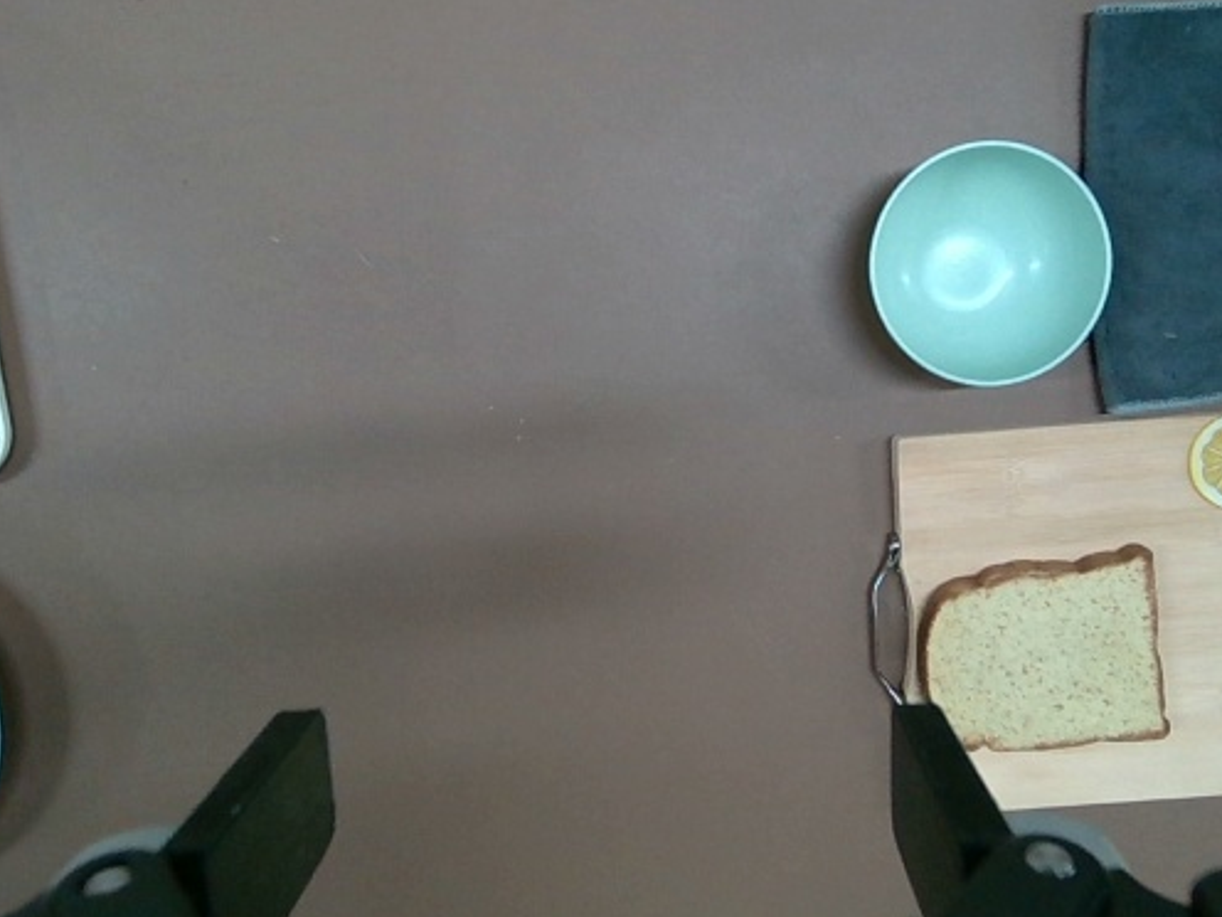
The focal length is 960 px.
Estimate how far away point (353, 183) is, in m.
0.56
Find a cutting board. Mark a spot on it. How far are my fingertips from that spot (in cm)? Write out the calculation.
Where the fingertips would meet: at (613, 720), depth ≈ 16.4 cm
Cutting board: at (984, 499), depth ≈ 57.0 cm
Forward = object depth - fingertip depth = 57.0 - 16.4 = 40.6 cm
Right of the fingertips ≈ 19.5 cm
Down from the fingertips ≈ 1.5 cm
Distance = √(forward² + right² + down²) = √(40.6² + 19.5² + 1.5²) = 45.1 cm
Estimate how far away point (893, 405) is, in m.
0.58
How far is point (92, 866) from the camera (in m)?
0.10
